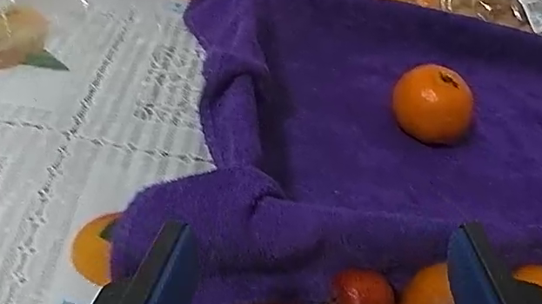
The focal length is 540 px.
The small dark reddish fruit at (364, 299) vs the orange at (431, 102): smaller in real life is the small dark reddish fruit.
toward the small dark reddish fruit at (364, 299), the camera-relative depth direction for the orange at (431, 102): closer
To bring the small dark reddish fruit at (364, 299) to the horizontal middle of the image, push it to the left.
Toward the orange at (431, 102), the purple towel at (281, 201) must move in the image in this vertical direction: up.
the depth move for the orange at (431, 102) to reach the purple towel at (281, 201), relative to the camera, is closer
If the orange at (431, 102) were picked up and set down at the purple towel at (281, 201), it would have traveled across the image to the left.
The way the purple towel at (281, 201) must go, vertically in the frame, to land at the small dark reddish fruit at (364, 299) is down.
